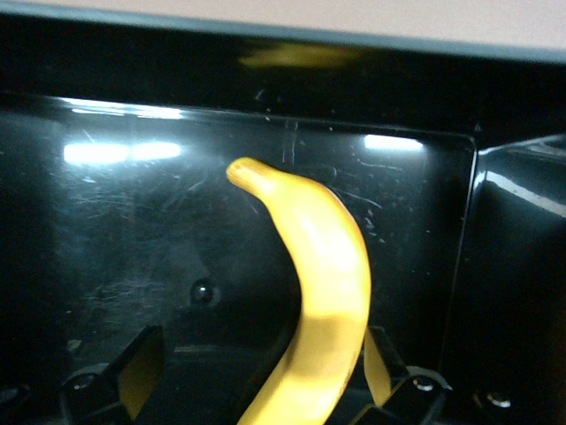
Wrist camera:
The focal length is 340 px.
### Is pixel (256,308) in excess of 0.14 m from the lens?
yep

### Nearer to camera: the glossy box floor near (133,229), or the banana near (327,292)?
the banana

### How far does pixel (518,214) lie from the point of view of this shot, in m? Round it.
about 0.16 m

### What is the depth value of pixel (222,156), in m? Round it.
about 0.20 m

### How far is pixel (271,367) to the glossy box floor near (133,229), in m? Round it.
about 0.12 m

